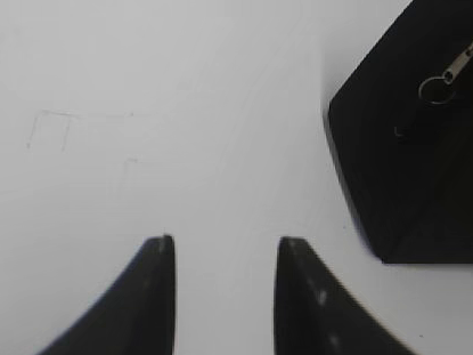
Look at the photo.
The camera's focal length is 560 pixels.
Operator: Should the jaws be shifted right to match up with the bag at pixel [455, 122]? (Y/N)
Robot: Y.
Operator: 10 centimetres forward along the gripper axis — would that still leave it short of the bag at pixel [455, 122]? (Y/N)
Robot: Y.
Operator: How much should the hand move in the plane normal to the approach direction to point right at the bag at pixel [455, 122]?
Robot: Right: 12.6 centimetres, then down: 3.2 centimetres.
